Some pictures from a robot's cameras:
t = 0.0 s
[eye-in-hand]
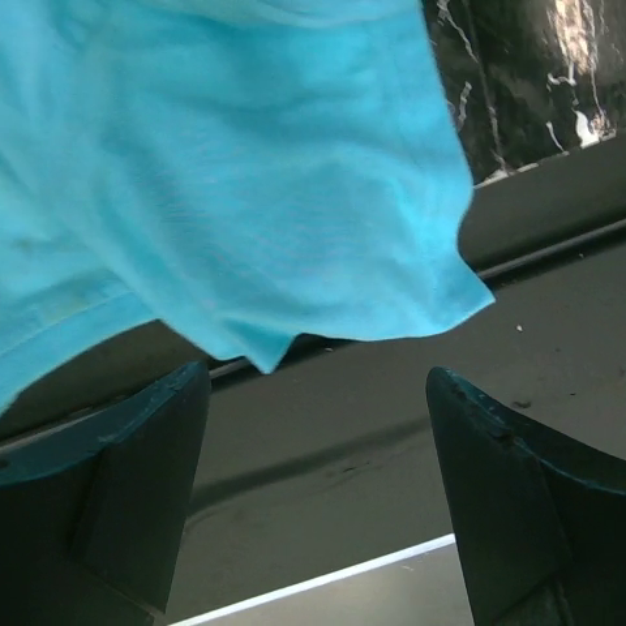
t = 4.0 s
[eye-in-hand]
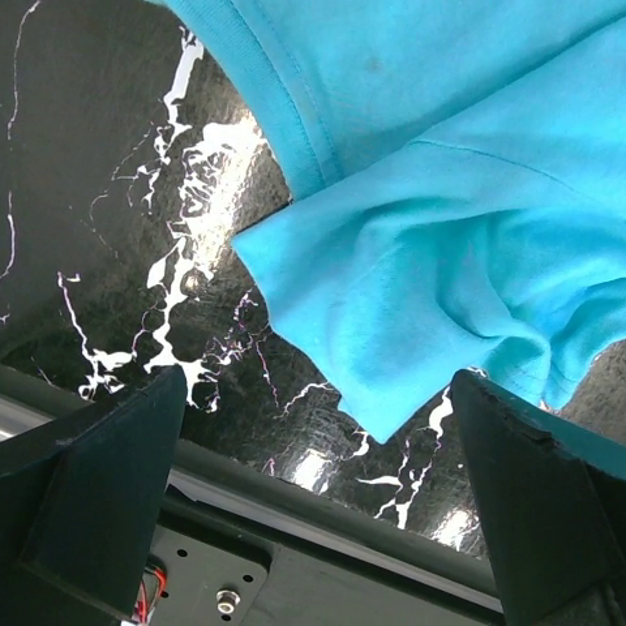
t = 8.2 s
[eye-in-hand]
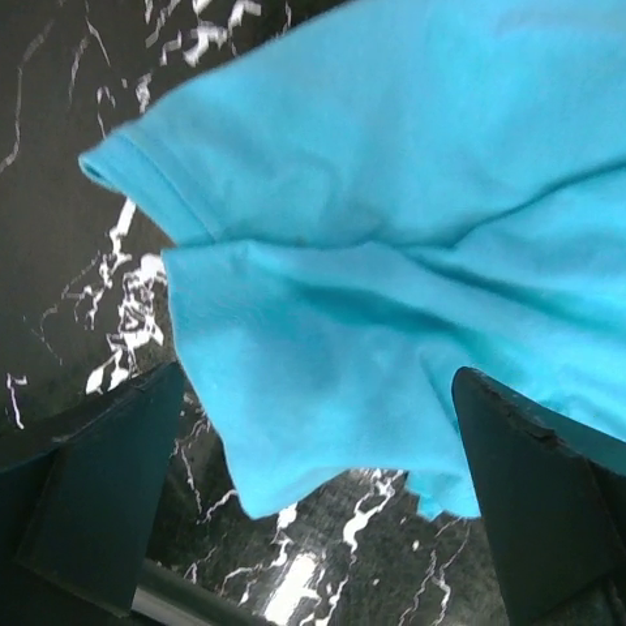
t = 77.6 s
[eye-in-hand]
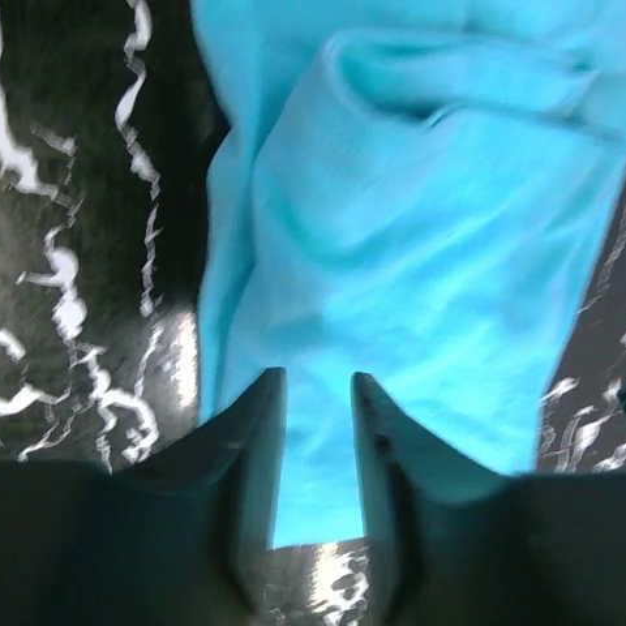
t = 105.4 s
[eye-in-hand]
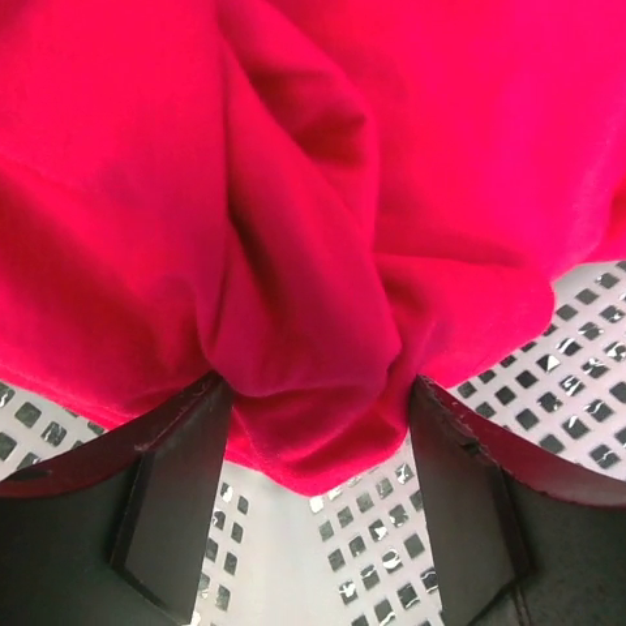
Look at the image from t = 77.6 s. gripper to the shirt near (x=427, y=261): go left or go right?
right

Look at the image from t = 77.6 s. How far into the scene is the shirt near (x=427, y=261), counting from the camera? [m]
0.177 metres

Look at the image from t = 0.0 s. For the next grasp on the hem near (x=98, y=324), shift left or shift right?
left

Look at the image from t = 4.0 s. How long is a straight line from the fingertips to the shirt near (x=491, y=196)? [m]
0.091 metres

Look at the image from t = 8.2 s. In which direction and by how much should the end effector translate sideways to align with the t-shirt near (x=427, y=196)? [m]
right by 0.042 metres

